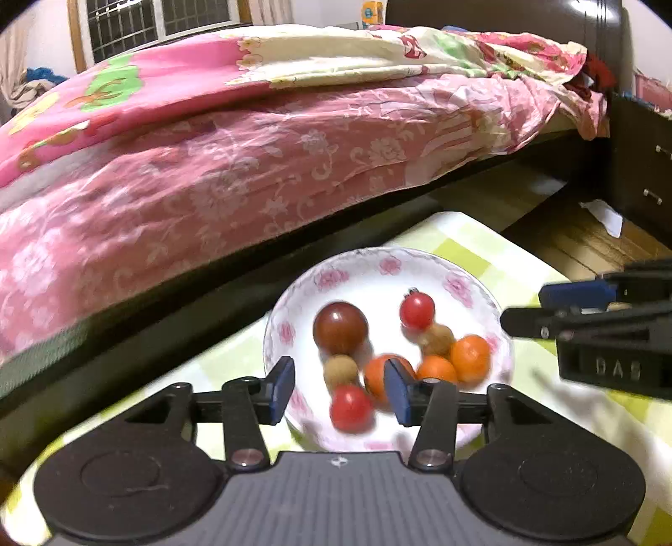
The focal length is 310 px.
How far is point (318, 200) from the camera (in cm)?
26.9
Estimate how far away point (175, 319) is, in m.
0.225
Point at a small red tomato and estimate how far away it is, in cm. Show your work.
Location: (351, 412)
Opposite edges: (329, 409), (373, 409)
Apparent span = 373 − 329 = 44 px
Physical span ≈ 2.8 cm
Distance = focal length × physical span ÷ apparent span = 310 × 2.8 ÷ 44 = 19.7 cm
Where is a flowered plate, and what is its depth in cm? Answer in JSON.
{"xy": [374, 279], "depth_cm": 27.7}
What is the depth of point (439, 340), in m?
0.217
